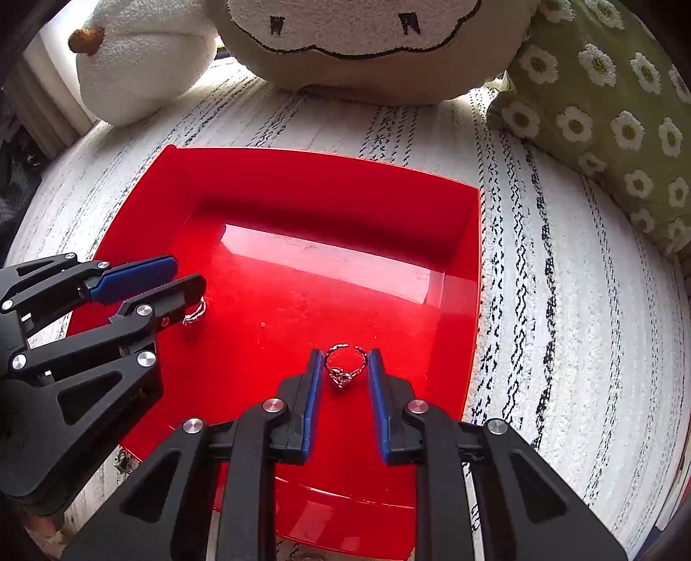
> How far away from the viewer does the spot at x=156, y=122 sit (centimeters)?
I'd say 26.0 centimeters.
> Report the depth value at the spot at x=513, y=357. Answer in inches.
Maybe 5.5 inches.
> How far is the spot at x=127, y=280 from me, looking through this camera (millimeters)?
Its depth is about 106 millimeters.
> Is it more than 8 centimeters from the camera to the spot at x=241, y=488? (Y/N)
N.
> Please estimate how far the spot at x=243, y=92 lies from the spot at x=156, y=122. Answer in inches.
Estimated: 5.7 inches.
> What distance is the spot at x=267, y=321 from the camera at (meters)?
That's 0.152 meters.
